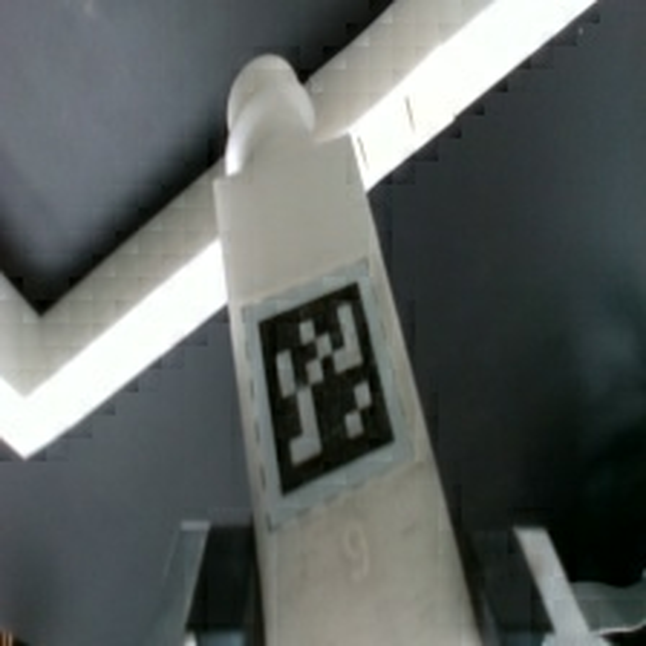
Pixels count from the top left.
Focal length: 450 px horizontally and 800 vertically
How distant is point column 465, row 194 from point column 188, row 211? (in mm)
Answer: Estimated: 142 millimeters.
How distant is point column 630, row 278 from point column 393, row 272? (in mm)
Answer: Estimated: 164 millimeters.
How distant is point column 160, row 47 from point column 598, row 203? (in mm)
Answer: Estimated: 238 millimeters.
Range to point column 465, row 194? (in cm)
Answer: About 24.3 centimeters.
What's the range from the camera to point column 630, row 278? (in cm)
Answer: The camera is 29.7 centimeters from point column 630, row 278.
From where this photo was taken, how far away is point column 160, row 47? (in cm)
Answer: Depth: 18.2 centimeters.
